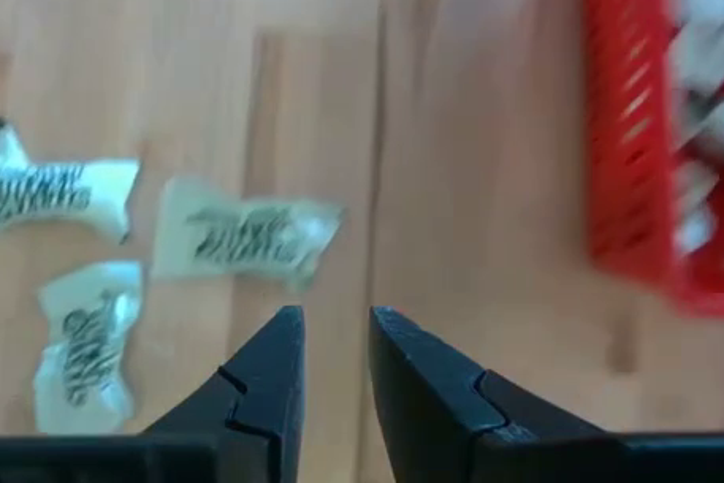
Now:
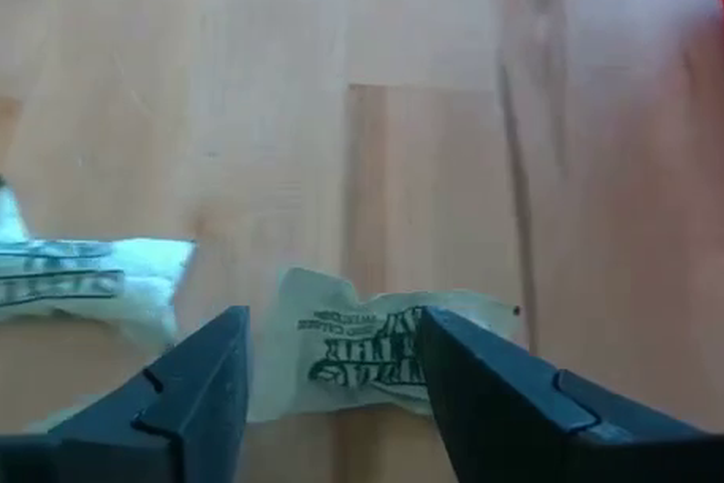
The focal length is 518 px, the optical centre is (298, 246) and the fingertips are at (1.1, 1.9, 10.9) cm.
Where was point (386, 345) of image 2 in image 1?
[249, 233]
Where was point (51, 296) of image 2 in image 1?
[46, 208]
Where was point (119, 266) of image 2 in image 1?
[89, 184]
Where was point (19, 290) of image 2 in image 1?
[25, 204]
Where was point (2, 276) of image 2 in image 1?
[12, 196]
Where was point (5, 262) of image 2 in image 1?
[13, 186]
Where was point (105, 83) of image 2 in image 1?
[70, 35]
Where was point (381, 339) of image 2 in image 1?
[245, 229]
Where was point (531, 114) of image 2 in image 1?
[399, 52]
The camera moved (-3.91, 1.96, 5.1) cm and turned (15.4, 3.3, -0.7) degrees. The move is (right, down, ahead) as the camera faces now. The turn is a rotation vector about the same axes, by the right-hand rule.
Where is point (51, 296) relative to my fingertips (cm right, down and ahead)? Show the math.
Same point in image 1: (46, 208)
Lens distortion: small
With the camera's turn undone = (46, 208) rotated by (-15.4, -3.3, 0.7) degrees = (3, 346)
Disparity in y = 346 - 296 = 50 px
Pixels from centre = 346 - 246 = 100 px
Depth = (focal length * move down - pixels from centre * move ahead) / disparity = (518 * 1.96 - 100 * 5.1) / 50 = (1015.28 - 510) / 50 = 505.28 / 50 = 10.1 cm
Right of the camera = (x - centre x) * depth / focal length = (51 - 298) * 10.1 / 518 = -4.8 cm
Down from the camera = (y - centre y) * depth / focal length = (296 - 246) * 10.1 / 518 = 1.0 cm
Offset = (right, down, depth) - fingertips = (-4.8, 1.0, 10.1) - (1.1, 1.9, 10.9) = (-5.9, -0.9, -0.8) cm
If I closed now, would that point be between the fingertips? no
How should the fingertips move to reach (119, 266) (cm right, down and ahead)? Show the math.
Same point in image 1: (89, 184)
Lens distortion: small
With the camera's turn undone = (89, 184) rotated by (-15.4, -3.3, 0.7) degrees = (52, 322)
Disparity in x = 52 - 119 = -67 px
Pixels from centre = 52 - 298 = -246 px
Depth = (focal length * move right - pixels from centre * move ahead) / disparity = (518 * (-3.91) - (-246) * 5.1) / (-67) = (-2025.38 - (-1254.6)) / (-67) = -770.78 / (-67) = 11.5 cm
Right of the camera = (x - centre x) * depth / focal length = (119 - 298) * 11.5 / 518 = -4.0 cm
Down from the camera = (y - centre y) * depth / focal length = (266 - 246) * 11.5 / 518 = 0.4 cm
Offset = (right, down, depth) - fingertips = (-4.0, 0.4, 11.5) - (1.1, 1.9, 10.9) = (-5.1, -1.5, 0.6) cm
If I closed now, would that point be between the fingertips? no
